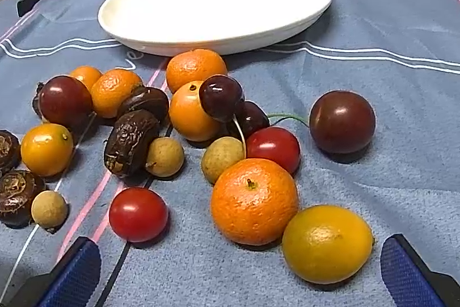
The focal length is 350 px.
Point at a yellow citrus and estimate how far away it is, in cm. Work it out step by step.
Location: (326, 243)
Edge pixels: (296, 276), (354, 213)
Size in pixels = √((354 − 296)² + (276 − 213)²) = 86 px
Real size ≈ 3.7 cm
Distance from the camera = focal length × real size / size in pixels = 350 × 3.7 / 86 = 15.1 cm
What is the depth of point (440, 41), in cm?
30.9
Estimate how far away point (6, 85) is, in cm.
32.1
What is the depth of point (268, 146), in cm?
19.3
